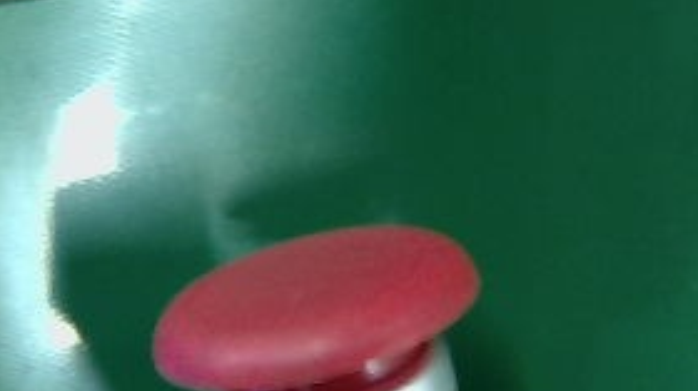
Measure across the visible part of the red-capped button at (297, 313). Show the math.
Physical size ≈ 4.2 cm
Endpoints: (155, 353), (473, 266)
Size in the image = √((473 − 155)² + (353 − 266)²) = 330 px
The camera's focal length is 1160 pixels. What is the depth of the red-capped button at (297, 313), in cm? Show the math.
Distance = focal length × physical size ÷ size in the image = 1160 × 4.2 ÷ 330 = 14.8 cm
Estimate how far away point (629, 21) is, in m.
0.167
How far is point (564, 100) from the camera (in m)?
0.169
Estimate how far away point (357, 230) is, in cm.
16.4
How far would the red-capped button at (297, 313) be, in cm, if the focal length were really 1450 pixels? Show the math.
Distance = focal length × physical size ÷ size in the image = 1450 × 4.2 ÷ 330 = 18.5 cm
